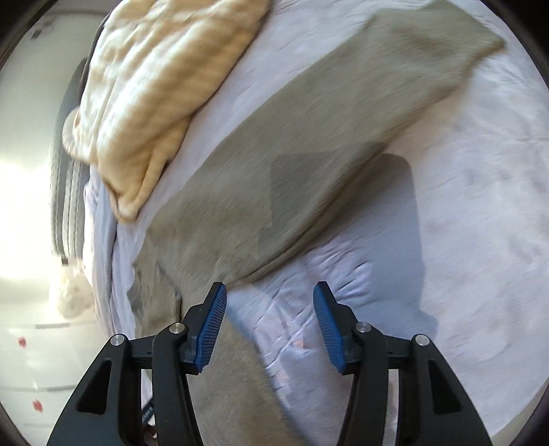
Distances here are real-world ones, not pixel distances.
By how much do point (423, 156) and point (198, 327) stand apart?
0.17 meters

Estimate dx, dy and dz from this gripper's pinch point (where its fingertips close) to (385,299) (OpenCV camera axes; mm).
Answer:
(78, 10, -6)

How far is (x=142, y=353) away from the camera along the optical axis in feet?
0.20

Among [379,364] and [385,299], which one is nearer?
[379,364]

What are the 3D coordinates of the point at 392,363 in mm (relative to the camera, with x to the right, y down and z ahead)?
(48, 52, 61)

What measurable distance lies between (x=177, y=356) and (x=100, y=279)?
97.0cm

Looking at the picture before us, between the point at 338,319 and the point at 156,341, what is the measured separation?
0.07 metres

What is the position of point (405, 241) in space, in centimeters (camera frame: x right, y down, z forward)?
(8.9, 0.6, 11.9)

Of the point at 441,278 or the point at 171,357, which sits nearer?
the point at 171,357

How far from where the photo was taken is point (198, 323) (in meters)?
0.08

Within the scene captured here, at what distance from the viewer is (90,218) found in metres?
1.05

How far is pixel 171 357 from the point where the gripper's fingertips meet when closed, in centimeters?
8.0

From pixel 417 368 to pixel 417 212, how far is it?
0.10m

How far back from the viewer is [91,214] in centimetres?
104.5

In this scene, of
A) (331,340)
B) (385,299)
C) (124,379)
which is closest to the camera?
(124,379)

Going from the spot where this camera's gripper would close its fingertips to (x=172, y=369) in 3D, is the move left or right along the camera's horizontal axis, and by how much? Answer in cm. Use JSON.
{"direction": "left", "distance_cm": 3.3}

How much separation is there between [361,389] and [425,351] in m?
0.03

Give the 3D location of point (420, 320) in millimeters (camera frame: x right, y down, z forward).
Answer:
(100, 59, 106)

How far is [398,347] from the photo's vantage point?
64mm

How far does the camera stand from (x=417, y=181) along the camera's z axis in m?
0.11

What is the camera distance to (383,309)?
0.405ft

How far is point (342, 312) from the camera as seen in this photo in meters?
0.09

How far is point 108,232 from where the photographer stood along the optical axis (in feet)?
1.74

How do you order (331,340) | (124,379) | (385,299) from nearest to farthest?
(124,379), (331,340), (385,299)

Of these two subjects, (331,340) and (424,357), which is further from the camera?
(331,340)

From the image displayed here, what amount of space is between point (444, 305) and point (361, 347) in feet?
0.28
